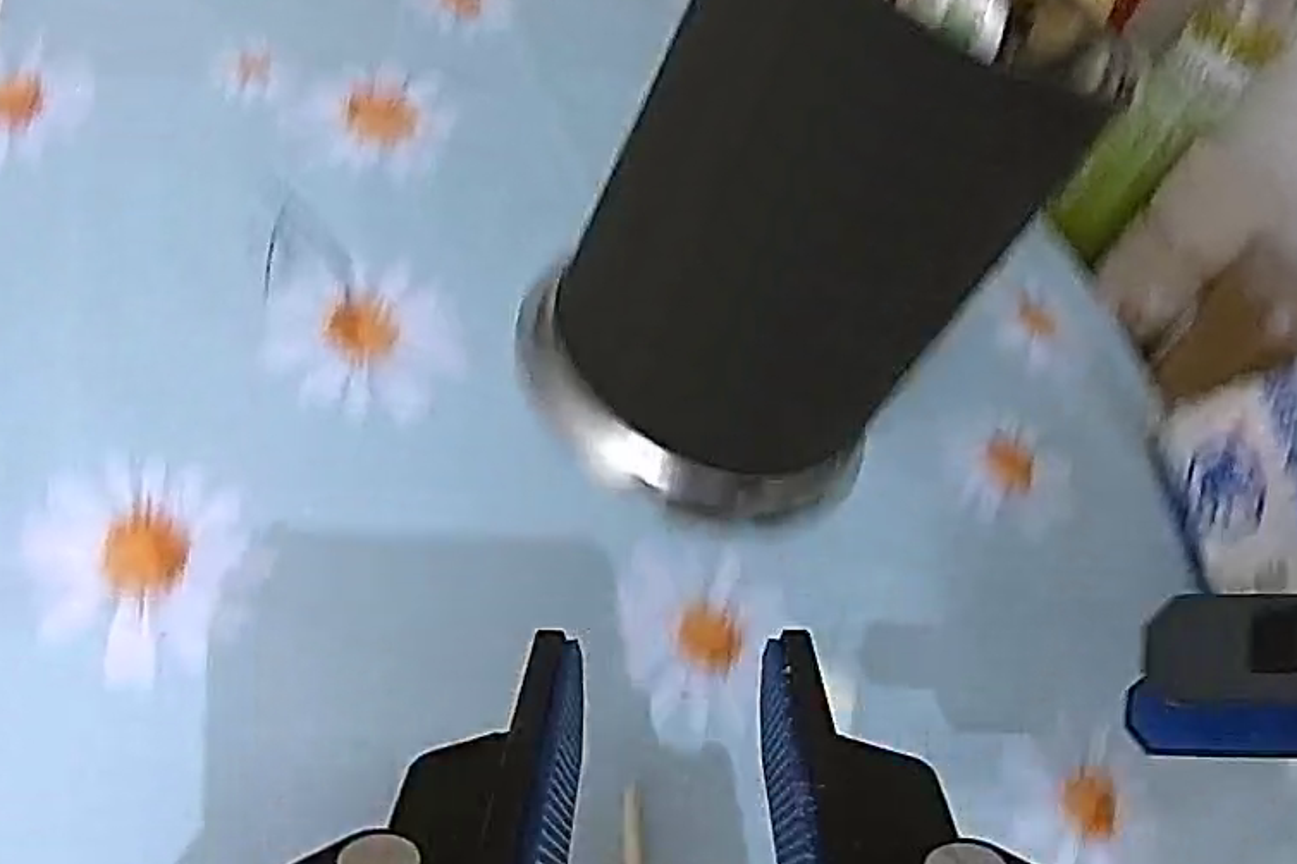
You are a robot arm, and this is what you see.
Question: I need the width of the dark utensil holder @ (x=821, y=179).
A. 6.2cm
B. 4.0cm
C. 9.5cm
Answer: C. 9.5cm

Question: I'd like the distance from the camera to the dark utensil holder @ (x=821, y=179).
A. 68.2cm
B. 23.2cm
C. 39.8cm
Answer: B. 23.2cm

